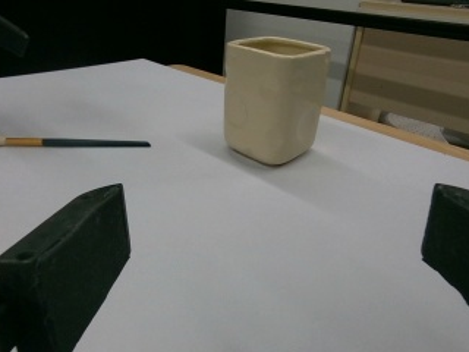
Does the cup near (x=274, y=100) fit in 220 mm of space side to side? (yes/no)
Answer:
yes
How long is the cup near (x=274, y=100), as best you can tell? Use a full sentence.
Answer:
Along its longest axis, the cup near (x=274, y=100) measures 135 mm.
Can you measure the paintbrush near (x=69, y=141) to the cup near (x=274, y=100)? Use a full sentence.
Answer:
The cup near (x=274, y=100) lies at a distance from the paintbrush near (x=69, y=141) of about 217 mm.
